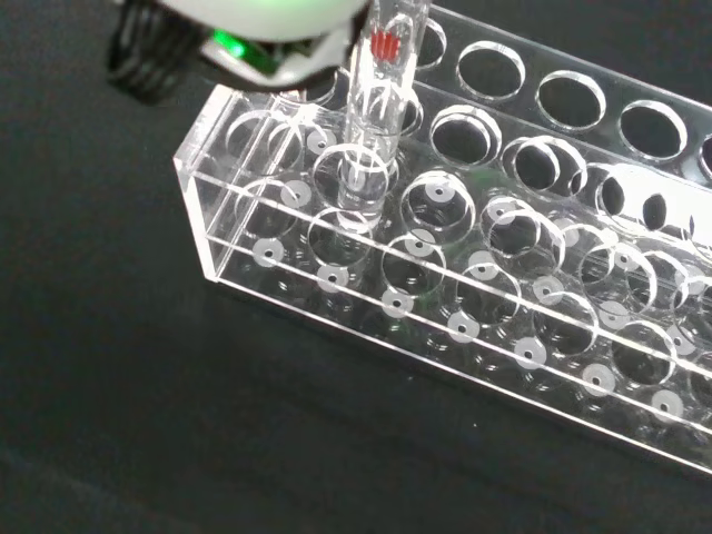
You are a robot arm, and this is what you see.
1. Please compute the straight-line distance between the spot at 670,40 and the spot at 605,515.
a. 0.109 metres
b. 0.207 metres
b.
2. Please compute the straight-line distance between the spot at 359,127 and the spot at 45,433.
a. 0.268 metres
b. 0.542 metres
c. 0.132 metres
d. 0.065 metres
c.
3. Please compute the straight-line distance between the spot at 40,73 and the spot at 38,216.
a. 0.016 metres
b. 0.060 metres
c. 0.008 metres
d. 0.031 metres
b.
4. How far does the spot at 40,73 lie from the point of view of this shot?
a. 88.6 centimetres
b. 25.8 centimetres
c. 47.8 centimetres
b.
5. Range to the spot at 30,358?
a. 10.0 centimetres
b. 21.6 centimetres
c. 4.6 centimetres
b.
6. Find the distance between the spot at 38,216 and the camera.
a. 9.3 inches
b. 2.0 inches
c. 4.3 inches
a.
